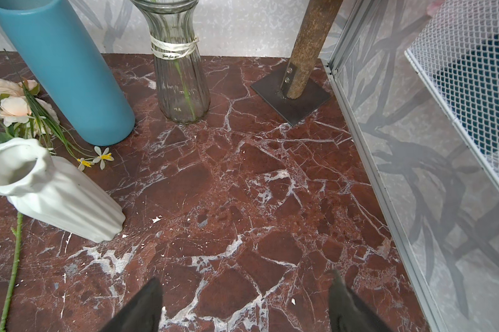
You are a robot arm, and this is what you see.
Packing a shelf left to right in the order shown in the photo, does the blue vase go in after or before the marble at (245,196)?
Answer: before
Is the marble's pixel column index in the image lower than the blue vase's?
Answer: no
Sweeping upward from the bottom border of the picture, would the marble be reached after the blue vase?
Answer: no
